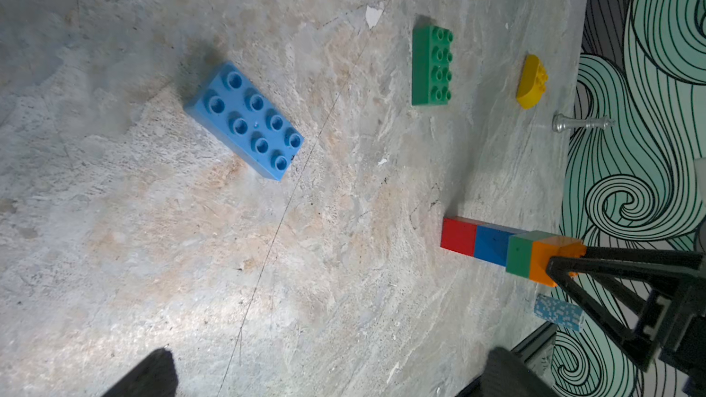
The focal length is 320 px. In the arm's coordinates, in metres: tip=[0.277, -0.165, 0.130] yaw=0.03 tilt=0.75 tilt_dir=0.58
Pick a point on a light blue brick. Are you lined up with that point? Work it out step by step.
Light blue brick: pixel (228, 107)
Spot straight below the gripper: (200, 252)
Gap right in the picture ≈ 0.012 m
Gap up in the picture ≈ 0.079 m
Picture right, in the arm's axes = (cos(yaw), sin(yaw)) = (cos(0.03), sin(0.03)) = (1.000, 0.030)
Picture up, in the arm's axes = (-sin(yaw), cos(yaw)) = (-0.030, 1.000)
Move = gap right × picture right + gap up × picture up = 0.012 × (1.000, 0.030) + 0.079 × (-0.030, 1.000) = (0.010, 0.079) m
Target = tip + move = (0.277, -0.165) + (0.010, 0.079) = (0.287, -0.086) m
Distance to move = √(0.010² + 0.079²) = 0.080 m
Lined up (within 0.02 m)? 0.080 ≥ 0.02, so no
